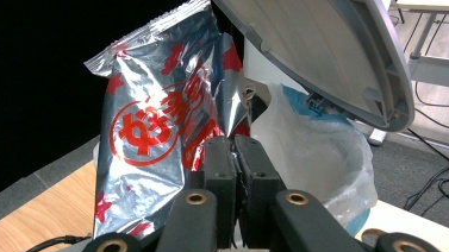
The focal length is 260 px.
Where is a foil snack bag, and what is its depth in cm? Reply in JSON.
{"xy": [170, 67], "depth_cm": 15.7}
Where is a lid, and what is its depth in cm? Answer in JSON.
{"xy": [326, 39], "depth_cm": 15.5}
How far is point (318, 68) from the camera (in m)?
0.202
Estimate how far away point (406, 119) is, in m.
0.144
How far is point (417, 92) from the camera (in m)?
1.843
